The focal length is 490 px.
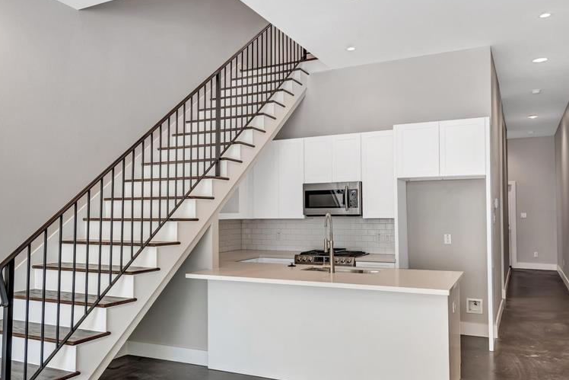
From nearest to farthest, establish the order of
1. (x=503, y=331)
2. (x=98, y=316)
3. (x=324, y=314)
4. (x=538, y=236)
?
(x=98, y=316) < (x=324, y=314) < (x=503, y=331) < (x=538, y=236)

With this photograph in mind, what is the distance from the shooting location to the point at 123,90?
4.94 m

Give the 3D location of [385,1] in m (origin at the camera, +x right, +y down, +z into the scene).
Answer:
(0.85, -1.60, 4.28)

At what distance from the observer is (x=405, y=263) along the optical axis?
5502 millimetres

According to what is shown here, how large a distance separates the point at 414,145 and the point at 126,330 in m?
3.44

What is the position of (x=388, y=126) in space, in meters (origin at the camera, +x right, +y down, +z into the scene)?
(1.22, -0.75, 5.90)

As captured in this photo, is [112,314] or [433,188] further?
[433,188]

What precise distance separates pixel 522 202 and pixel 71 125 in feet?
35.6

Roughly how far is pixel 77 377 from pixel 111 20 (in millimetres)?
3377

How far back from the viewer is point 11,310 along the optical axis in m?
2.67

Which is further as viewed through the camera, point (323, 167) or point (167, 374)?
point (323, 167)

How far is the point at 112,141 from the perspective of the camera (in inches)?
188

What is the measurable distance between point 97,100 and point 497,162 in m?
4.83

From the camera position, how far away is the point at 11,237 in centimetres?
380

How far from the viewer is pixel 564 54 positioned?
5979 mm

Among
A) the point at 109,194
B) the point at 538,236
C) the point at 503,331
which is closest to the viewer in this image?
the point at 109,194

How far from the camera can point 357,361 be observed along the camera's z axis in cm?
383

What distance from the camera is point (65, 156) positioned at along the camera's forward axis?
4.26 m

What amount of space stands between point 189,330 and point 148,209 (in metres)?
1.22

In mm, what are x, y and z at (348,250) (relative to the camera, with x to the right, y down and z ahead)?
(766, 741, 5994)

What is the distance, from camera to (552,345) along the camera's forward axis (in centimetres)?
522

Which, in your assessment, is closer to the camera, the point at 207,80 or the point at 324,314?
the point at 324,314

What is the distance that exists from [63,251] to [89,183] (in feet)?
2.24
